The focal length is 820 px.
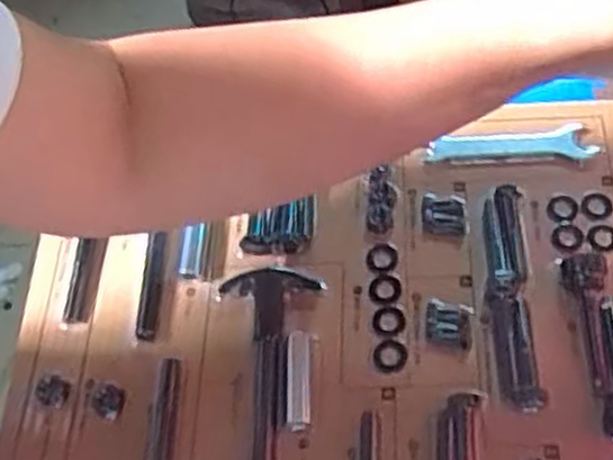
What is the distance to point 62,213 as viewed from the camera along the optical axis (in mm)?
400

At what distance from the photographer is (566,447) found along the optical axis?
17.11 inches

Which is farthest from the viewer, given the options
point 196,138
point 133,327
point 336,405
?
point 133,327

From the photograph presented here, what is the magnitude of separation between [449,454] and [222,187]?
0.615 ft

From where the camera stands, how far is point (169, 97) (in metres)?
0.383

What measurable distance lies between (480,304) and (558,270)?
0.053 meters

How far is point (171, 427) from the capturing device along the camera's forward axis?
47.8 cm

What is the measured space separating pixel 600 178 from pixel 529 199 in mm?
51

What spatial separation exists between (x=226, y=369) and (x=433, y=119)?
7.63 inches

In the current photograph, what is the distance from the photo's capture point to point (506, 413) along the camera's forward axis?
448 mm

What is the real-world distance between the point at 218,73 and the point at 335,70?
0.176ft

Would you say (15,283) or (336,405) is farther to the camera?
(15,283)

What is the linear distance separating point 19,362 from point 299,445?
177 millimetres

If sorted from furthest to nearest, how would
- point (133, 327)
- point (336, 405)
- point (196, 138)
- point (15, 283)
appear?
point (15, 283)
point (133, 327)
point (336, 405)
point (196, 138)

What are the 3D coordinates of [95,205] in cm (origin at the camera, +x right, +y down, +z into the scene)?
(-9.8, -1.2, 39.7)

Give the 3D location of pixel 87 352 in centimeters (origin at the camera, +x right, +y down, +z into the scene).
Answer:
(-12.8, 7.1, 50.8)

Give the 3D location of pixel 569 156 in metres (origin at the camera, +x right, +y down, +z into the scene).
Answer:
(0.174, -0.048, 0.527)

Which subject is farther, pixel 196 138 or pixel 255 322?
pixel 255 322

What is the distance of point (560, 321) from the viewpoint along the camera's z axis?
471mm

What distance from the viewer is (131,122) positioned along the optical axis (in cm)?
39.0

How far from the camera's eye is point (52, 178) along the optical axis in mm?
381

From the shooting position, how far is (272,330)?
48.5 centimetres
